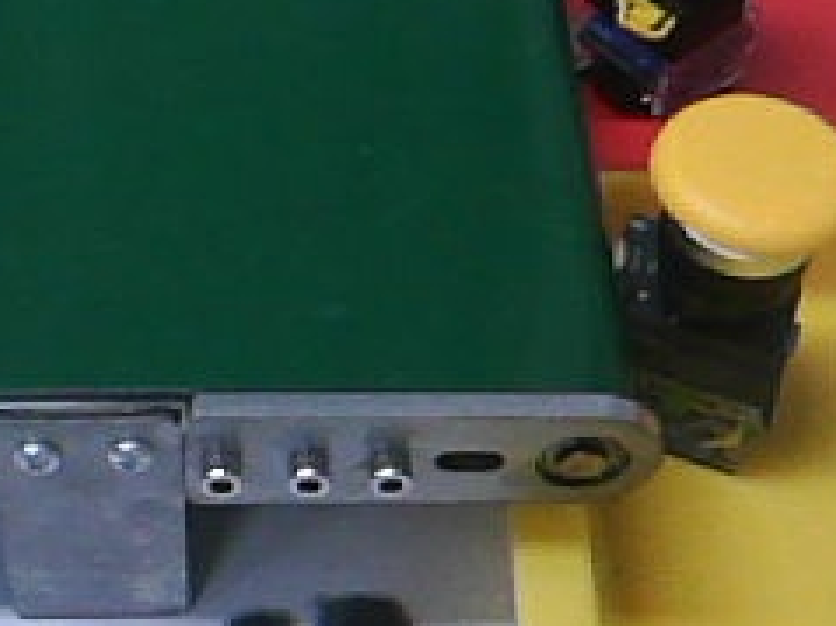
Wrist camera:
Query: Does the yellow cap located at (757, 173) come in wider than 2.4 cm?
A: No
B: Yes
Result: B
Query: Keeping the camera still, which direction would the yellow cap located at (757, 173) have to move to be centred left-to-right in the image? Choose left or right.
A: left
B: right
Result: A
